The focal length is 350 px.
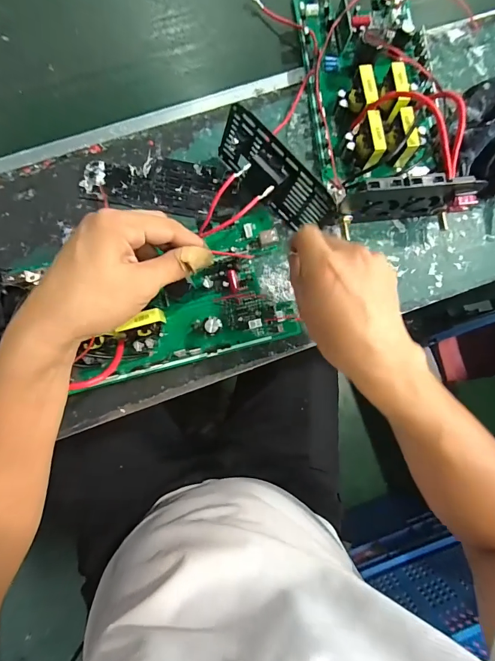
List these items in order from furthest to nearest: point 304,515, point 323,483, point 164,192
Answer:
point 323,483, point 304,515, point 164,192

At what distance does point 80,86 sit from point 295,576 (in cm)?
72.9

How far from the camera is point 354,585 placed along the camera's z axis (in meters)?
0.28

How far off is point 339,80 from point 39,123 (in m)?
0.46

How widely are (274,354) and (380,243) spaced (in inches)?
6.47

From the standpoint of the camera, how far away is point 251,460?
20.03 inches

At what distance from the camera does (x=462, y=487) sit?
27.3 cm

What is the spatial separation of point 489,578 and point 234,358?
0.906ft

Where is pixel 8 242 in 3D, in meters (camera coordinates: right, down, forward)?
(-0.242, -0.090, 0.361)

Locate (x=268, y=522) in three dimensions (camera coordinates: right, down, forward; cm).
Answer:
(2.2, 20.2, 37.4)

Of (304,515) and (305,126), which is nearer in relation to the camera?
(305,126)

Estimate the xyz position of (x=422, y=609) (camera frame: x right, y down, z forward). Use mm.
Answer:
(329, 523, 661)

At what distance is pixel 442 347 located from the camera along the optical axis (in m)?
0.94

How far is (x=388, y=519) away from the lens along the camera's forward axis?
3.006 ft

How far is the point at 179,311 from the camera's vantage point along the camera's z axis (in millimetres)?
352

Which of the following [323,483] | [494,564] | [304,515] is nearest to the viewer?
[494,564]

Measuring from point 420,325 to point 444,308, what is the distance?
9.0cm

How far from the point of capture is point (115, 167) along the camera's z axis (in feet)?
1.20

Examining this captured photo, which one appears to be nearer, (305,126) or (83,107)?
(305,126)

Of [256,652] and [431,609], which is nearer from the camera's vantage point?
[256,652]

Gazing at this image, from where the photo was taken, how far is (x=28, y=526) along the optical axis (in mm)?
276

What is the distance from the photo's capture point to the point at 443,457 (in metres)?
0.27

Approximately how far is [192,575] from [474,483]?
24.4 cm
